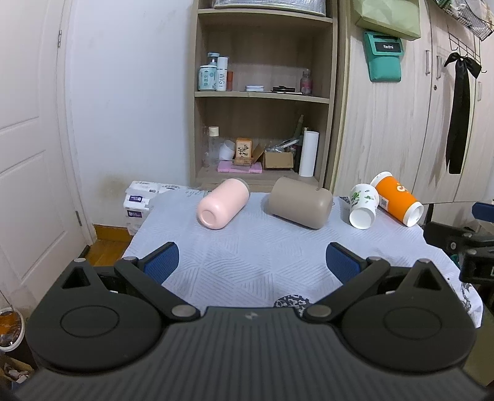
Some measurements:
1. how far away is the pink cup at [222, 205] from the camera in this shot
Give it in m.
The depth is 0.378 m.
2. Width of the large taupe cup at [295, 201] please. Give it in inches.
My estimate is 2.9 in.
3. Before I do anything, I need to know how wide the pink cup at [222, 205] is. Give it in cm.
About 5.9 cm across.
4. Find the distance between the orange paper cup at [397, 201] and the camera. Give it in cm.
44.1 cm from the camera.
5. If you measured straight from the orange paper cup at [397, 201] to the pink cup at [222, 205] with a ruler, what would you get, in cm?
Around 38.0 cm, point to point.
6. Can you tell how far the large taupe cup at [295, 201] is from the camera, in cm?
I'd estimate 39.9 cm.
